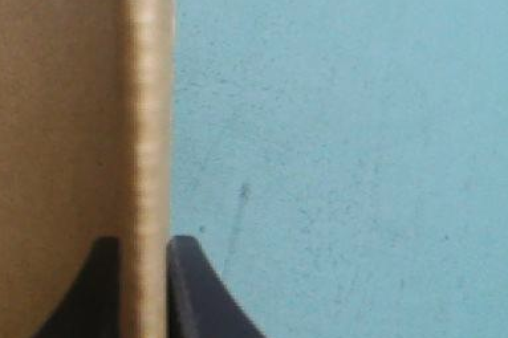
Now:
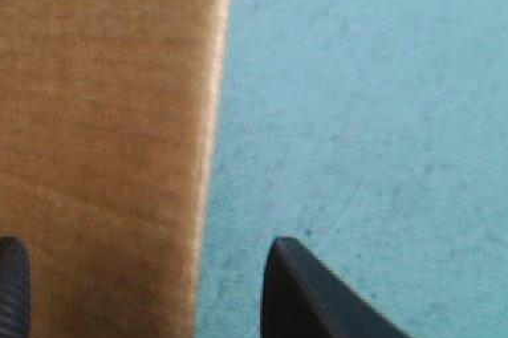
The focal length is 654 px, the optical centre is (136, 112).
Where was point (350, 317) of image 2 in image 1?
on the gripper
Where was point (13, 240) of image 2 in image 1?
on the gripper
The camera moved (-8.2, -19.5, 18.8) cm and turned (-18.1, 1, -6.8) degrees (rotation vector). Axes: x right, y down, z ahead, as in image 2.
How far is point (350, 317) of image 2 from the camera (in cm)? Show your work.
Same point in image 1: it moves with the camera, so can't triangulate
Estimated depth ≈ 9.0 cm
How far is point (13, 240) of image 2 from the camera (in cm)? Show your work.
Same point in image 1: it moves with the camera, so can't triangulate
Estimated depth ≈ 11.5 cm
